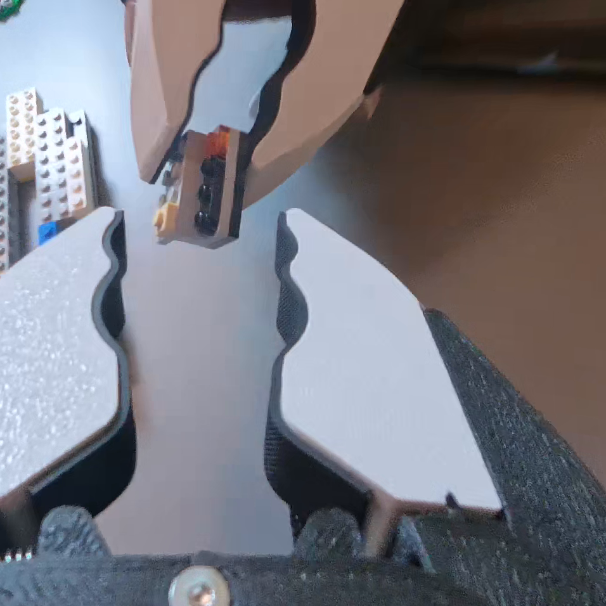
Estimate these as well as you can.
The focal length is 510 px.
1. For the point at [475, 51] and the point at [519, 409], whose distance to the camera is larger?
The point at [475, 51].
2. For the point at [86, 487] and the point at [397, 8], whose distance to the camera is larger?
The point at [397, 8].
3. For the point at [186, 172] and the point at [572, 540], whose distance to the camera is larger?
The point at [186, 172].
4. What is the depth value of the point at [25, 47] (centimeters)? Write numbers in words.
Twenty-six centimetres.
